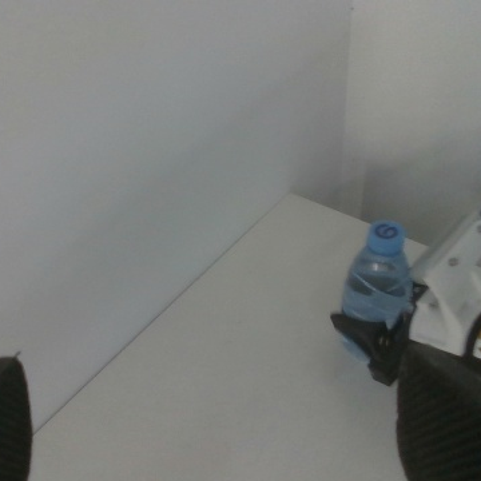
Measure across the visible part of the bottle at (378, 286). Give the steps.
Actual span ≈ 9.5 cm
Edge pixels: (369, 321), (397, 223)
Span in pixels = √((397 − 369)² + (321 − 223)²) = 102 px
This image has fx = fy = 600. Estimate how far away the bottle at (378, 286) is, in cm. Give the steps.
Distance = focal length × actual span ÷ span in pixels = 600 × 9.5 ÷ 102 = 55.9 cm
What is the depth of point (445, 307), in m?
0.483
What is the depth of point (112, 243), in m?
0.608
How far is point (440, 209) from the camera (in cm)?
89.3
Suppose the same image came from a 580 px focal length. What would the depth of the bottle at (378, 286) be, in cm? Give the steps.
Distance = focal length × actual span ÷ span in pixels = 580 × 9.5 ÷ 102 = 54.0 cm
